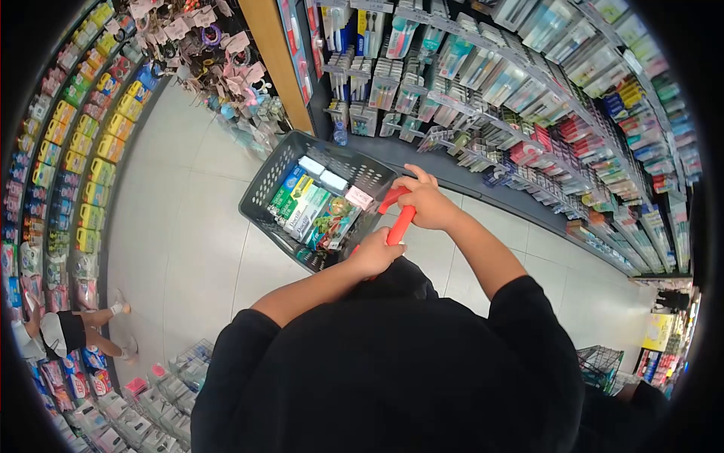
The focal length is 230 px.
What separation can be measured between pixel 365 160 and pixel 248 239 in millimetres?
836

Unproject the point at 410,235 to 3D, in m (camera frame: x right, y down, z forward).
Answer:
(0.294, 0.009, 1.216)

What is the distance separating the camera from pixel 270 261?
121.3 centimetres

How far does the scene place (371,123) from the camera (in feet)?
3.199

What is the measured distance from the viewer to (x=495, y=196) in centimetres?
115.4

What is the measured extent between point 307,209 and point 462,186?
0.821 m

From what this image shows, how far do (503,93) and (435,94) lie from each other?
235 millimetres

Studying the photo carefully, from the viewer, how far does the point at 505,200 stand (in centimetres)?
115.6

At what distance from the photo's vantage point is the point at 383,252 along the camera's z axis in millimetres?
389

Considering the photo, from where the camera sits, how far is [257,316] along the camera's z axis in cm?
28.5

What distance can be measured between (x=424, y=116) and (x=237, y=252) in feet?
3.874

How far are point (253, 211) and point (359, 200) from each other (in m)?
0.436

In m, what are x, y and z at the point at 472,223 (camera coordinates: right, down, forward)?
(0.203, -0.019, 0.363)

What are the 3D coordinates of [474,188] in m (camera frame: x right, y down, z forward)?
(0.647, -0.247, 1.124)

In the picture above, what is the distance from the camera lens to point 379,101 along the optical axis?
793mm

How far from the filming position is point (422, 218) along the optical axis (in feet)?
1.324

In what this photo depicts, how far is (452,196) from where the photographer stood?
1.266 metres
